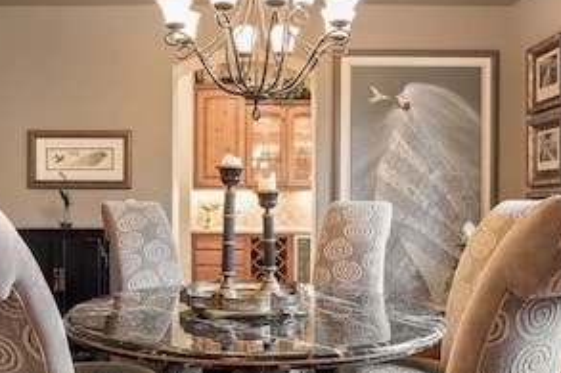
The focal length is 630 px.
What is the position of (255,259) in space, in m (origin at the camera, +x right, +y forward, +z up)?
(-0.27, 6.60, -0.77)

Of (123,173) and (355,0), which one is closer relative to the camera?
(355,0)

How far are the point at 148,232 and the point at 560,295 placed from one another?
81.5 inches

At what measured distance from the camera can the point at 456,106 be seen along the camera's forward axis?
4547 mm

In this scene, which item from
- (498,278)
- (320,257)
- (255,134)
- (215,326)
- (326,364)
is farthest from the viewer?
(255,134)

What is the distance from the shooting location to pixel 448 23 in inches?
180

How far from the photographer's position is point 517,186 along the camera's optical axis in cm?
450

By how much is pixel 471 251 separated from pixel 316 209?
7.27ft

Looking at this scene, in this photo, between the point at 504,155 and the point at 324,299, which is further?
the point at 504,155

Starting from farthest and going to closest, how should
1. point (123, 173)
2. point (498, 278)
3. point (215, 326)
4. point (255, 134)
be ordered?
point (255, 134)
point (123, 173)
point (215, 326)
point (498, 278)

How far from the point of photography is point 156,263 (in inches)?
115

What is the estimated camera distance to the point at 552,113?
399cm

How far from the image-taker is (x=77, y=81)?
175 inches

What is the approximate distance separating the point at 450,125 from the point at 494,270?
3.48m

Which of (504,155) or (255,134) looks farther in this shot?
(255,134)

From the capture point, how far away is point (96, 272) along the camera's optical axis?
13.3 ft

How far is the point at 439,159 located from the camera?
4.52m

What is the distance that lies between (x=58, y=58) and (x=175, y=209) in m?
1.37

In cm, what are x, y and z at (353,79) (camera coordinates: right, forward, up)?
(51, 452, 76)

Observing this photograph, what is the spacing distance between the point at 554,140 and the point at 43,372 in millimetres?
3542

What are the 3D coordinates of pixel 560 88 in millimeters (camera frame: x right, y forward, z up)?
(1664, 3869, 582)

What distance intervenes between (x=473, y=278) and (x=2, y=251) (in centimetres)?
165

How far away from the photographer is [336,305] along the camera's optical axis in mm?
2241
